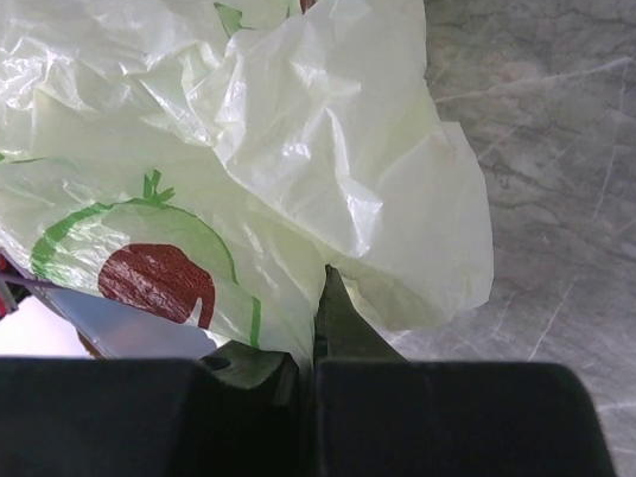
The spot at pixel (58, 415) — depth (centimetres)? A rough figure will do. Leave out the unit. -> 3
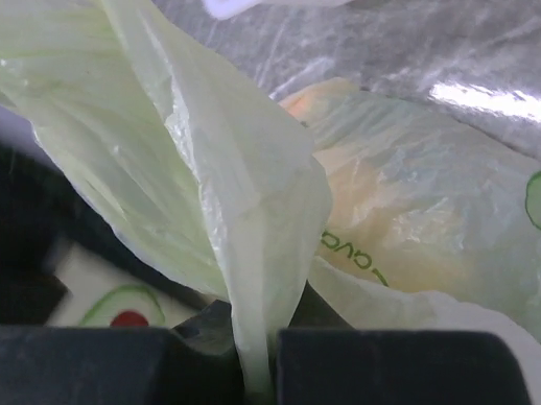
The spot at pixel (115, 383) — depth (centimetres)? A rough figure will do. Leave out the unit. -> 3
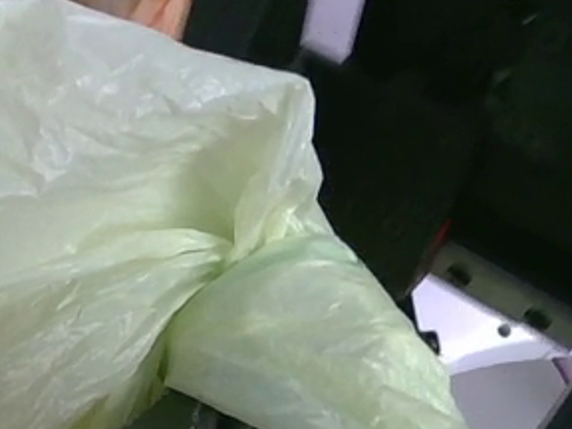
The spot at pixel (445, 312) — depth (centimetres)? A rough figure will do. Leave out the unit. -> 42
